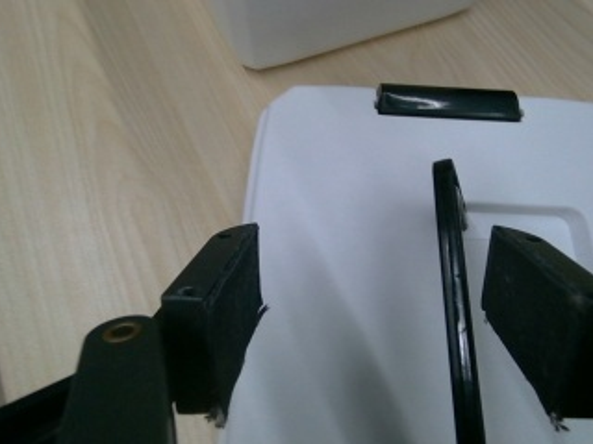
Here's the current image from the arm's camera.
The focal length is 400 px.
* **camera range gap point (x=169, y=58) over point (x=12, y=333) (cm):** 6
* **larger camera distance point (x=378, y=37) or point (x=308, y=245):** point (x=378, y=37)
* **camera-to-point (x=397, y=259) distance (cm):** 16
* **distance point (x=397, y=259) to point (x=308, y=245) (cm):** 4
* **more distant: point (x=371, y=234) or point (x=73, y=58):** point (x=73, y=58)
